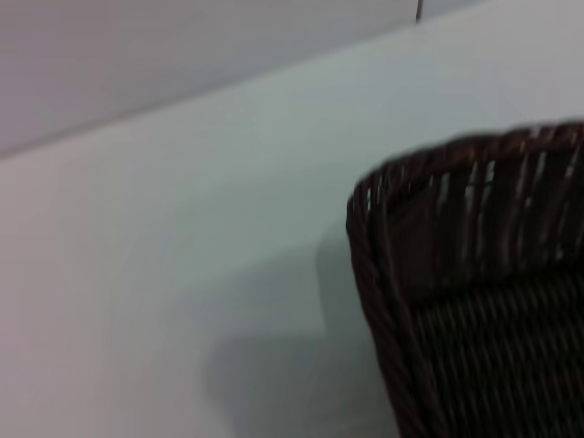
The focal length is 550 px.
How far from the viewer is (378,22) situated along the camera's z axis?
542 millimetres

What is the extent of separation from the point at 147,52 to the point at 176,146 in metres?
0.09

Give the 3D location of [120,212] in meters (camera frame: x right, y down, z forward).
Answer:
(-0.147, -0.008, 0.498)

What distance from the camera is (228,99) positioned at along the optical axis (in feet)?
1.80

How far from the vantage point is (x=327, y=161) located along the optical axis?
503 millimetres

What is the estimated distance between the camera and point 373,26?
54.5cm

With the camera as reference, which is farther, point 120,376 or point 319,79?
point 319,79

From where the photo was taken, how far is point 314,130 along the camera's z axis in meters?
0.52

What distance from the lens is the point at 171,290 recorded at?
455mm

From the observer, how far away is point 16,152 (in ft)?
1.76

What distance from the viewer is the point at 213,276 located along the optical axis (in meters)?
0.46

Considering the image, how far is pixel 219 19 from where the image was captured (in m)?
0.47

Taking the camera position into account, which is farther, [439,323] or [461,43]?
[461,43]

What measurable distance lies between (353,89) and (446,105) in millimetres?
89

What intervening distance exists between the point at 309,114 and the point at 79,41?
209 mm

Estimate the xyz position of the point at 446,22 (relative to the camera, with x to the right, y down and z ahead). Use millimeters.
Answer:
(163, -203, 570)

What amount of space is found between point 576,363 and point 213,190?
1.036 ft

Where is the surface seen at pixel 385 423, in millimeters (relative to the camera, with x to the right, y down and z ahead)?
(69, 140, 387)

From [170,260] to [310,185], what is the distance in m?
0.14

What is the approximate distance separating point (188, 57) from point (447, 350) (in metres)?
0.33
